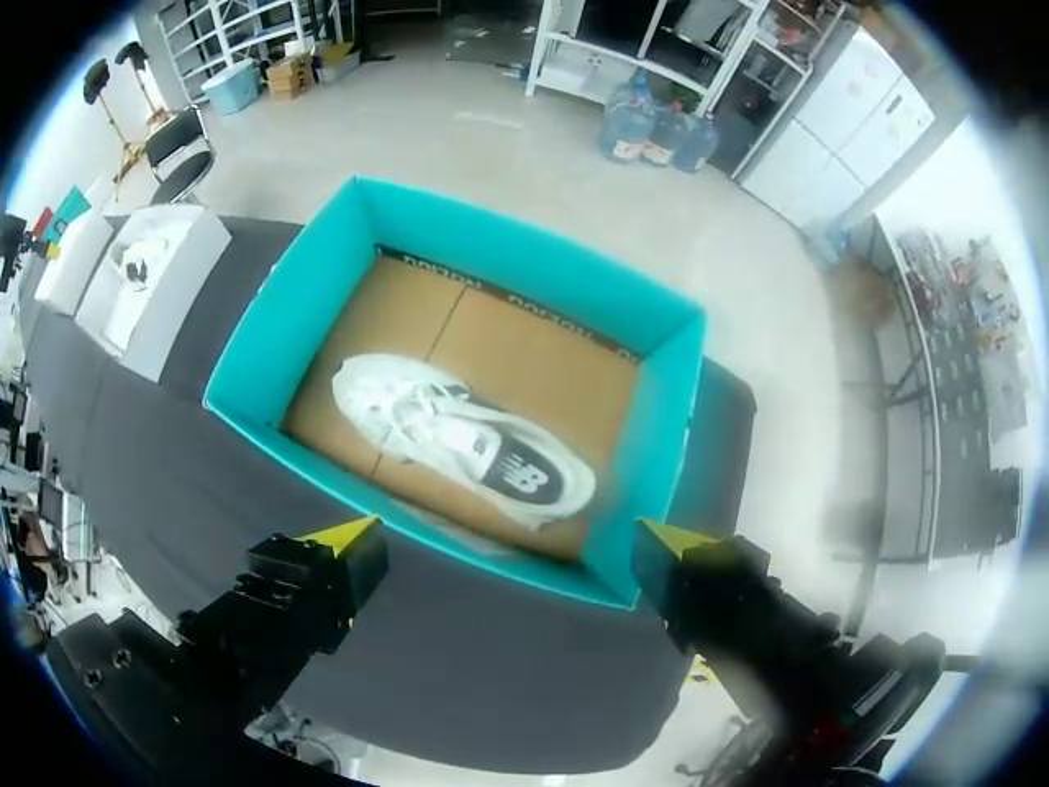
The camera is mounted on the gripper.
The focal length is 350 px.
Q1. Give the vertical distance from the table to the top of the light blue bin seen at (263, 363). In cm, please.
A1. 14.1 cm

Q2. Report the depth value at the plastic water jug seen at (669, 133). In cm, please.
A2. 143.1 cm

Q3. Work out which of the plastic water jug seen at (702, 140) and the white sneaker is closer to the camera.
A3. the white sneaker

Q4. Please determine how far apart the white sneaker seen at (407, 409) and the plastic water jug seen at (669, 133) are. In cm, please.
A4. 214.8 cm

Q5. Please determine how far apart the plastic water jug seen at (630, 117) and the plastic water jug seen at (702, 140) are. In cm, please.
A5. 53.1 cm

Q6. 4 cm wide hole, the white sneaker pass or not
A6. no

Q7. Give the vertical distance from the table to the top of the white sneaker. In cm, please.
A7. 10.8 cm

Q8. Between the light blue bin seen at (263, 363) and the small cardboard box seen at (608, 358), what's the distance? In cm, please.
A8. 41.0 cm

